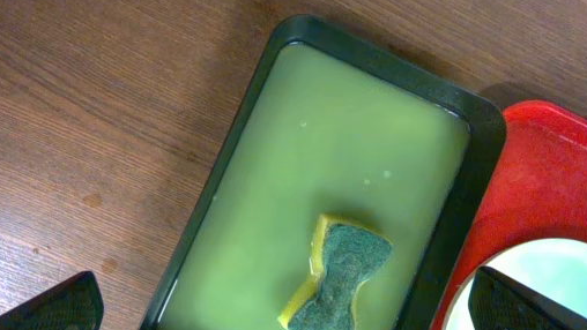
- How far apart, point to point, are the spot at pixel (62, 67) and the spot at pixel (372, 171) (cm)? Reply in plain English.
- Straight-line distance, the spot at pixel (62, 67) to the spot at pixel (372, 171): 25.4 cm.
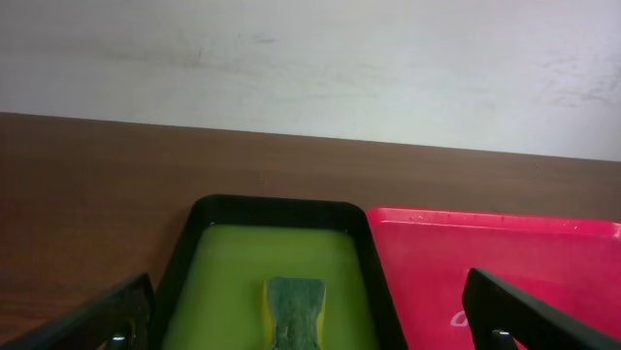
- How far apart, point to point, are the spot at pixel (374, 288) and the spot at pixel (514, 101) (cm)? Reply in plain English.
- Straight-line distance, the spot at pixel (374, 288) to the spot at pixel (514, 101): 53.8 cm.
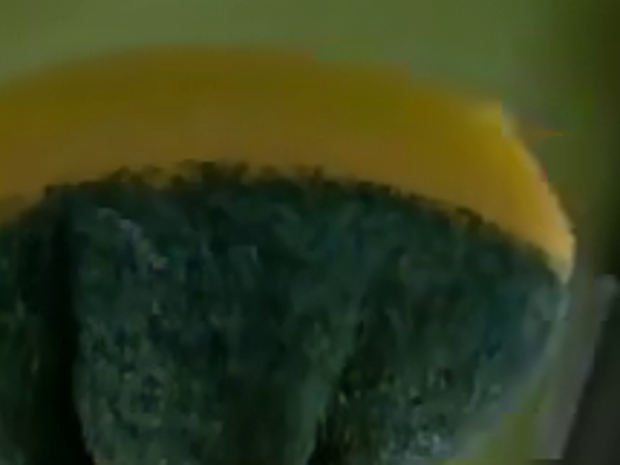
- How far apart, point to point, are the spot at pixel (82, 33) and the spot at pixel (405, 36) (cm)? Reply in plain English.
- Straight-line distance, the spot at pixel (82, 33) to the spot at pixel (405, 36): 6.1 cm.
